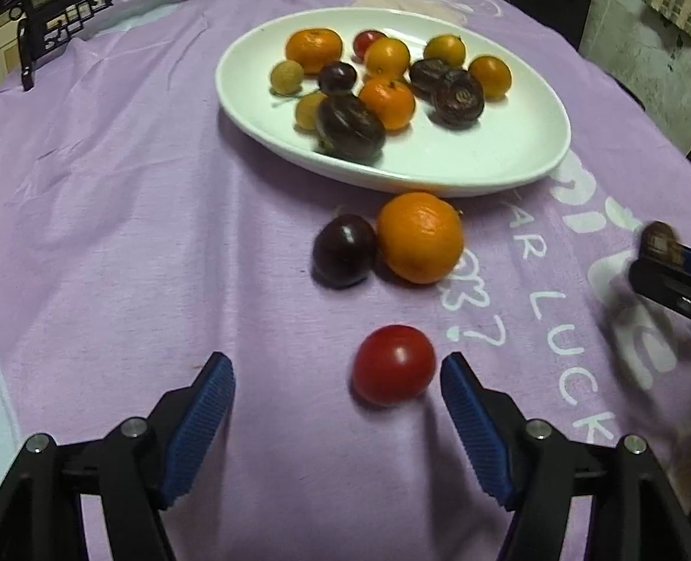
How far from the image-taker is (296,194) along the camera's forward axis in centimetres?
19.1

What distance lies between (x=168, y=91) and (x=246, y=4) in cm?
26.0

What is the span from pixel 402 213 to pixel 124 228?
0.147m

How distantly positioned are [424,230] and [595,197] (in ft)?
0.543

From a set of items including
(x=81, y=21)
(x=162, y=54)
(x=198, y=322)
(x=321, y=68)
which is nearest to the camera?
(x=198, y=322)

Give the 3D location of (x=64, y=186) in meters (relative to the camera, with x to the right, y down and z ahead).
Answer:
(-0.190, -0.061, 0.183)

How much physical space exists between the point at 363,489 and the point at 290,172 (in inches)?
6.53

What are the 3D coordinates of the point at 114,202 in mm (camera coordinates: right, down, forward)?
(-137, -45, 179)

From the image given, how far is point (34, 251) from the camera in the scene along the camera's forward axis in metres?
0.157

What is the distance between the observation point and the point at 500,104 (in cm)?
24.8

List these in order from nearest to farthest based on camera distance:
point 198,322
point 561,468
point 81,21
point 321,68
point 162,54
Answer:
point 561,468 < point 198,322 < point 321,68 < point 162,54 < point 81,21

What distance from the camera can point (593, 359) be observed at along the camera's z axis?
0.151 m

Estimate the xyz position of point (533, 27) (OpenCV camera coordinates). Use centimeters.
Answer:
(28.7, -37.3, 38.5)

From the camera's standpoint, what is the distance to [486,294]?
17.0cm

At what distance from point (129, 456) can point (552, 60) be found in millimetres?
503

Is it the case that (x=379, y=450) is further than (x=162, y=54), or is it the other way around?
(x=162, y=54)

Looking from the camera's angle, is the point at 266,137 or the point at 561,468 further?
the point at 266,137

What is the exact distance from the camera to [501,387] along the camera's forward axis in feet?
0.476

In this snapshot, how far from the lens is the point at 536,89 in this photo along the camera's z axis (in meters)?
0.235

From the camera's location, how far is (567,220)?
198mm

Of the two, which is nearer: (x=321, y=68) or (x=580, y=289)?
(x=580, y=289)

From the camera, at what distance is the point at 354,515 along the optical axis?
4.53 inches

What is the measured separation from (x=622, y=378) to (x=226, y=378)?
19.0 cm
